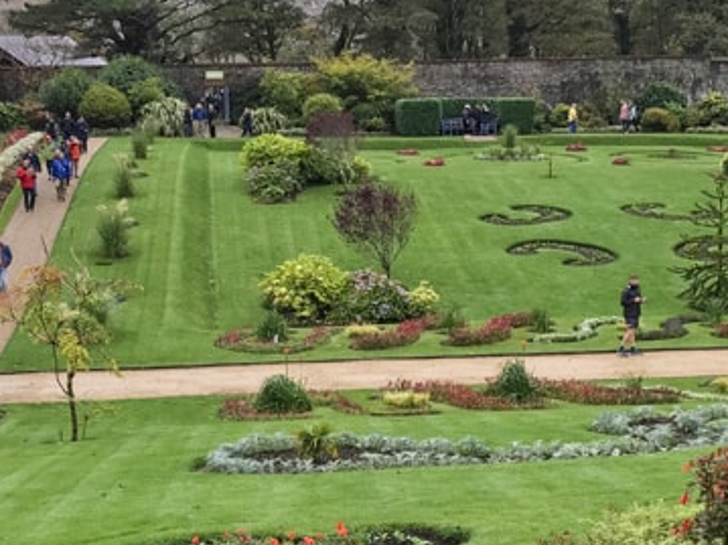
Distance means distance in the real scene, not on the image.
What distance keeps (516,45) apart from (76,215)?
41152 mm

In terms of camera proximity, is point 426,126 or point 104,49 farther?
point 104,49

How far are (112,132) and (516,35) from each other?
1172 inches

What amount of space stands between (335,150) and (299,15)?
25773 mm

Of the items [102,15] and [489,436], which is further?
[102,15]

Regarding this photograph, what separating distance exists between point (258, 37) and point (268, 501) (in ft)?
171

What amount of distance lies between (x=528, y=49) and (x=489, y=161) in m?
29.5

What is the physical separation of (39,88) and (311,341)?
27.5 meters

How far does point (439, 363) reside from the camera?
20.5 metres

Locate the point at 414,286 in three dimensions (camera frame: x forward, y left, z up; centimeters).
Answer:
(2674, -118, -35)

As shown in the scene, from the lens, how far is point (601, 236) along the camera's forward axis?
30330 millimetres

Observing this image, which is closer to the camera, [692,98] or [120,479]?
[120,479]

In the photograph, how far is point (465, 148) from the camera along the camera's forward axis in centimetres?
4250

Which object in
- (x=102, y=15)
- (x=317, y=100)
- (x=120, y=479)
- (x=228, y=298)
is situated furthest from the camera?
(x=102, y=15)

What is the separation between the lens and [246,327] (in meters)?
24.0

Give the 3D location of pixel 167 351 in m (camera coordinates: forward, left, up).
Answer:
(21.71, 3.71, -1.51)

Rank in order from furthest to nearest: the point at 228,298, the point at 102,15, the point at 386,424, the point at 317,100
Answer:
the point at 102,15 → the point at 317,100 → the point at 228,298 → the point at 386,424

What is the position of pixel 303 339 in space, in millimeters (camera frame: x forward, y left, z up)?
(22725, 1200, -1337)

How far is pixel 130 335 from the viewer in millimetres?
22599

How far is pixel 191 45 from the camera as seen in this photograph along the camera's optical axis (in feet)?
208

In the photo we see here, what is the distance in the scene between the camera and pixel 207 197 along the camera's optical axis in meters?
33.1

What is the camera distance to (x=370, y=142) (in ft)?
143

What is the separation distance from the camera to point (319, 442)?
12523 millimetres
